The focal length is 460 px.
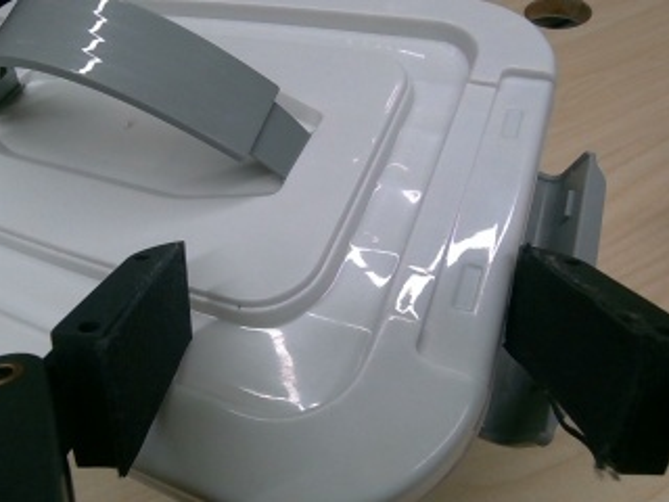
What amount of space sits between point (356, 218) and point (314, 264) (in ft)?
0.068

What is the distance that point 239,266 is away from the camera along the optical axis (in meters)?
0.106

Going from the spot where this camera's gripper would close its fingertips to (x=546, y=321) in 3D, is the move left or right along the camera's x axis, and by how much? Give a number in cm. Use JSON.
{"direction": "right", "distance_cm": 3.7}

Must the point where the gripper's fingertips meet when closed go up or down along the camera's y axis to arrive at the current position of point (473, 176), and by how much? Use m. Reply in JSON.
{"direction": "up", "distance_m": 0.026}

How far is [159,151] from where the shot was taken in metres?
0.148

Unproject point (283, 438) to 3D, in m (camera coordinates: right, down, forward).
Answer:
(-0.010, 0.034, 0.083)

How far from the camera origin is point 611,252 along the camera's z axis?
24.7 centimetres

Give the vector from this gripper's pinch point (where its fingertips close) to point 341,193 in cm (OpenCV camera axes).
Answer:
(-0.1, -2.3, 0.5)

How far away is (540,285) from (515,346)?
0.051 feet

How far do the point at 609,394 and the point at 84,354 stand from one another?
0.079 m

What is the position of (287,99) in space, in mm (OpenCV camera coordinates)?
(-17, -54, 160)

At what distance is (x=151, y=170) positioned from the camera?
142 millimetres

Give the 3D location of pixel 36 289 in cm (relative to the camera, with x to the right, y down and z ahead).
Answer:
(-7.8, 1.0, 11.4)

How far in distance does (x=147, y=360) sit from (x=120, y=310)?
1.1 cm

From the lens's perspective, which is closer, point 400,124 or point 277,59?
point 400,124

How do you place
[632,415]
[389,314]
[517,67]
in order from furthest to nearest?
[517,67], [389,314], [632,415]

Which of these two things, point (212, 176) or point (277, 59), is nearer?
point (212, 176)

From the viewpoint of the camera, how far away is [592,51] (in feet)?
1.129

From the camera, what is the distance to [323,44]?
180 mm

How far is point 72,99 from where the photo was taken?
171mm

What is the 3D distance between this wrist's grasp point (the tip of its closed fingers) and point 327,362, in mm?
27

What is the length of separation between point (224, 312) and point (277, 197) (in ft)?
0.125

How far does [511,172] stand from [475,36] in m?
0.078

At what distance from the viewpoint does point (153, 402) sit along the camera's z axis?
0.078 m

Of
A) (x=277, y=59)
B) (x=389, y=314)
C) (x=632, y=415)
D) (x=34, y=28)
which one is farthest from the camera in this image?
(x=277, y=59)

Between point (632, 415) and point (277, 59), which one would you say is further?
point (277, 59)

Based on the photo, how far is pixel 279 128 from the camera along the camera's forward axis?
123 millimetres
